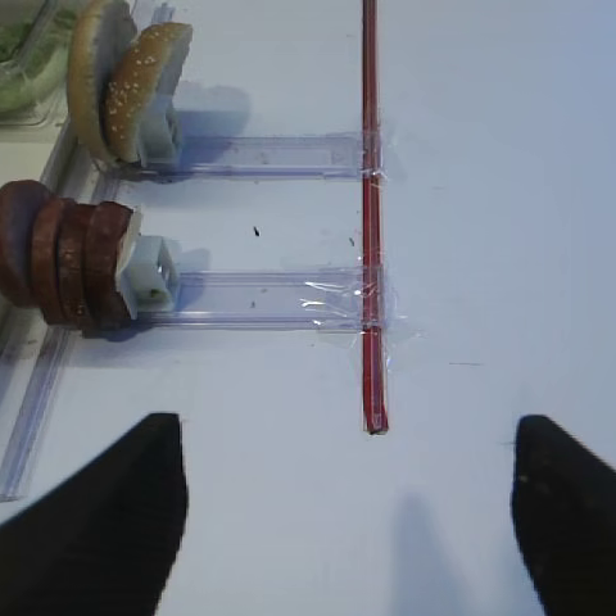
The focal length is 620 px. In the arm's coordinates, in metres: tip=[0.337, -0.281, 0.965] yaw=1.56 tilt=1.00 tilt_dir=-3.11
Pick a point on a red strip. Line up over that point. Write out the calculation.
Red strip: at (376, 417)
Going straight down, the gripper lands at: (369, 612)
Gap right in the image ~ 0.004 m
Gap up in the image ~ 0.084 m
Image right, in the arm's axes = (cos(yaw), sin(yaw)) = (cos(1.56), sin(1.56)) = (0.011, 1.000)
Image up, in the arm's axes = (-sin(yaw), cos(yaw)) = (-1.000, 0.011)
Move = gap right * image right + gap up * image up = 0.004 * (0.011, 1.000) + 0.084 * (-1.000, 0.011) = (-0.084, 0.005) m
New position = tip + move = (0.337, -0.281) + (-0.084, 0.005) = (0.253, -0.276) m
Distance to move = sqrt((-0.084)**2 + 0.005**2) = 0.084 m
Lined up to begin with (within 0.02 m)? 0.084 >= 0.02, so no
